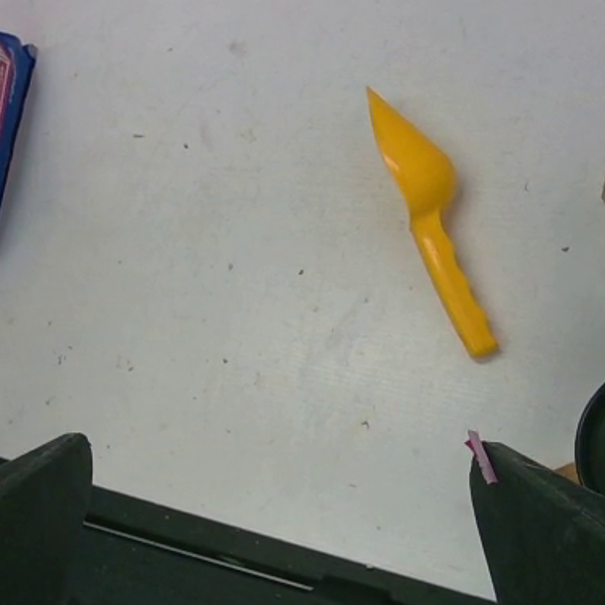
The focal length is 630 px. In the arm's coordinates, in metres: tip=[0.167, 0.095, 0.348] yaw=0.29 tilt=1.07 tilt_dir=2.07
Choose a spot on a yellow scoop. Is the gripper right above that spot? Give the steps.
Yellow scoop: at (422, 171)
Going straight down, the gripper lands at: (456, 465)
Error right in the picture ~ -0.009 m
Error up in the picture ~ 0.211 m
Picture right, in the arm's axes = (cos(yaw), sin(yaw)) = (cos(0.29), sin(0.29)) = (0.958, 0.286)
Picture up, in the arm's axes = (-sin(yaw), cos(yaw)) = (-0.286, 0.958)
Move = error right * picture right + error up * picture up = -0.009 * (0.958, 0.286) + 0.211 * (-0.286, 0.958) = (-0.069, 0.200) m
New position = tip + move = (0.167, 0.095) + (-0.069, 0.200) = (0.098, 0.295) m
Distance to move = sqrt((-0.069)**2 + 0.200**2) = 0.212 m
Lined up (within 0.02 m)? 0.212 >= 0.02, so no
